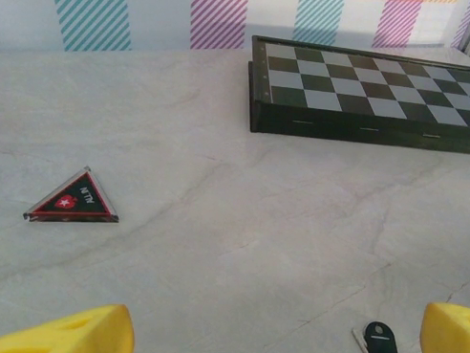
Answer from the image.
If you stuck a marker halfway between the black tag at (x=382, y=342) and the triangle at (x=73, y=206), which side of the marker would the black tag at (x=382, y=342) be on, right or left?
right
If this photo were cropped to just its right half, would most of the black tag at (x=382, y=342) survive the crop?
yes
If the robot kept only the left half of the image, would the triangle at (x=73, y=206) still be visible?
yes
